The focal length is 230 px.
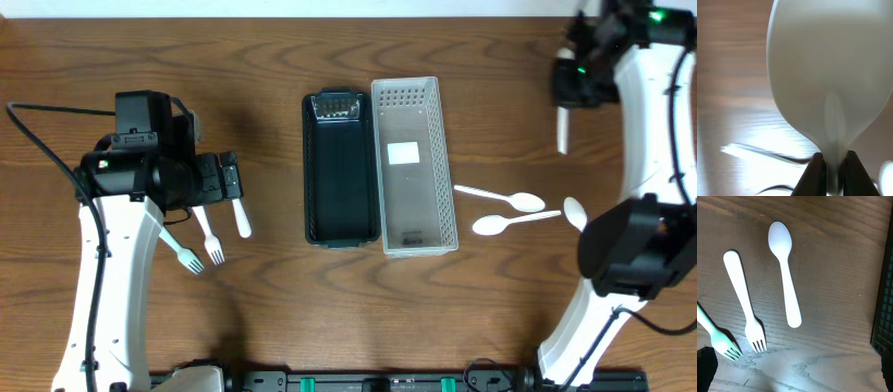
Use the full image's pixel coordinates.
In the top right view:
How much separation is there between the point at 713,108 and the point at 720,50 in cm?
7.4

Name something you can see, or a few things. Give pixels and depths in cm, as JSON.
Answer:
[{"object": "spoon", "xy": [833, 53], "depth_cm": 11.7}]

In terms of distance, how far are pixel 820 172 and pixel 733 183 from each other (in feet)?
0.929

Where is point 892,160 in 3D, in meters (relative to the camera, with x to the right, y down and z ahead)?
(0.126, 0.081, 0.280)

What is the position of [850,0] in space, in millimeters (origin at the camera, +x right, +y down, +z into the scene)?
(29, -51, 111)

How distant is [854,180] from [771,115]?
0.230 meters

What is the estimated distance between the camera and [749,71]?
0.282 metres

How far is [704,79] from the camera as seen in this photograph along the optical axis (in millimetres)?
295

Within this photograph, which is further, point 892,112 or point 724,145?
point 724,145

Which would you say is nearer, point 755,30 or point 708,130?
point 755,30

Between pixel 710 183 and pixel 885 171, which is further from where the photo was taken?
pixel 710 183

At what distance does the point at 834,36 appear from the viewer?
114 mm

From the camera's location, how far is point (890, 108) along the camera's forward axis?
0.263m

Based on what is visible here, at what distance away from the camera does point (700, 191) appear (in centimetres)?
33.7

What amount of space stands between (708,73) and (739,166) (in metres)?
0.128

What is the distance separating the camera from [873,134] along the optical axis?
0.905 feet

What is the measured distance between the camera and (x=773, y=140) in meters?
0.301

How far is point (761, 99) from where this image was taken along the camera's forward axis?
289 millimetres
